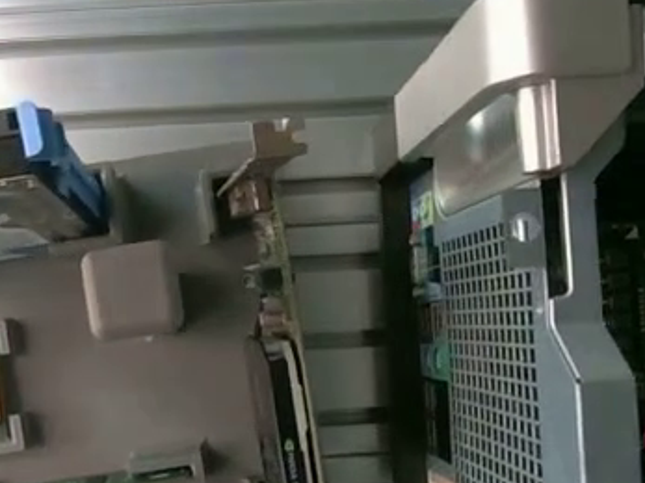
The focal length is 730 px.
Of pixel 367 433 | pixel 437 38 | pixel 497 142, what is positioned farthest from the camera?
pixel 437 38

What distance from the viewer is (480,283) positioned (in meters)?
0.289

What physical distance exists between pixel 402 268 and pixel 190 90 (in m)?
0.142

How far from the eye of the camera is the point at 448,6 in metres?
0.406

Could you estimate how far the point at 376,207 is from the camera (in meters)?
0.389

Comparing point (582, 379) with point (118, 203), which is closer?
point (582, 379)

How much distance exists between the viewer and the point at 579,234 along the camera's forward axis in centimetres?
23.9

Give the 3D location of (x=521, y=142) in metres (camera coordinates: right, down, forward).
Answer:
(0.059, -0.029, 0.234)

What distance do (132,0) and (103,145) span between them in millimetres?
78

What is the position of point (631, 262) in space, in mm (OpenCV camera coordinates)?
(151, 12, 387)

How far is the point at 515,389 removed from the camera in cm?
25.7

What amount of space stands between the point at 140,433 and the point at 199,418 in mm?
31

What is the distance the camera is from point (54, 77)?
0.373m

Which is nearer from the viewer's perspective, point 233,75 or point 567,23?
point 567,23

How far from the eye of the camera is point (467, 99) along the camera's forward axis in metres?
0.248

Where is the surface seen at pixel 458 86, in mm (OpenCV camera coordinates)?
(44, -51, 258)

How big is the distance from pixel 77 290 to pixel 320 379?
0.132m

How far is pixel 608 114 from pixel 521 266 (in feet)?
0.164

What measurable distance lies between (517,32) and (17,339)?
26.1cm

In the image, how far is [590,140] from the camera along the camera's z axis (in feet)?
0.754

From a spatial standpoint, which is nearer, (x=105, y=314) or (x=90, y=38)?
(x=105, y=314)

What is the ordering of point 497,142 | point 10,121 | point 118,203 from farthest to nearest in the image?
point 118,203 > point 497,142 > point 10,121

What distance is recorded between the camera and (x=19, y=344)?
13.61 inches
